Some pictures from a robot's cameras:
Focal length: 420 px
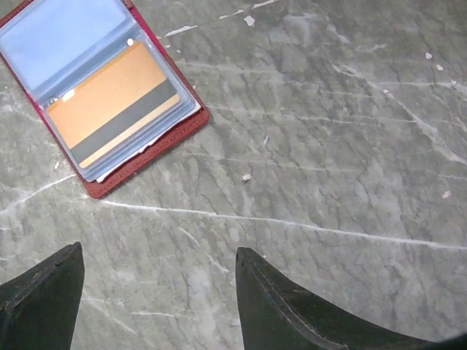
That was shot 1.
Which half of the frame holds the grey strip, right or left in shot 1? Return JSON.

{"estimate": "left"}

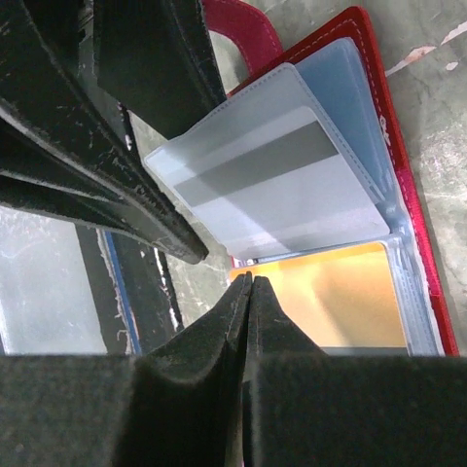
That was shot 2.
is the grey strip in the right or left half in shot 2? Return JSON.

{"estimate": "right"}

